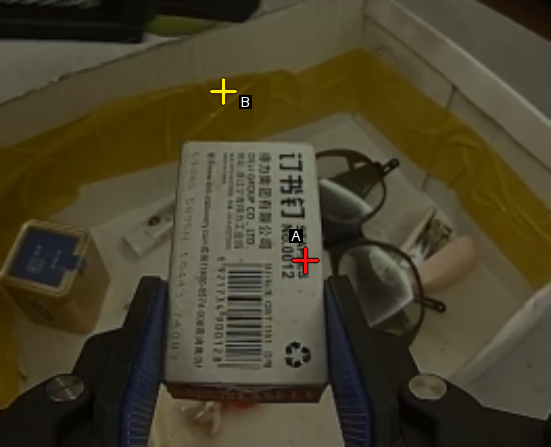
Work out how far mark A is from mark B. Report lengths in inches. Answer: approximately 8.6 inches
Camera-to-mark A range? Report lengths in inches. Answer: approximately 4.8 inches
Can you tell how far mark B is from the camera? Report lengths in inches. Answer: approximately 12.4 inches
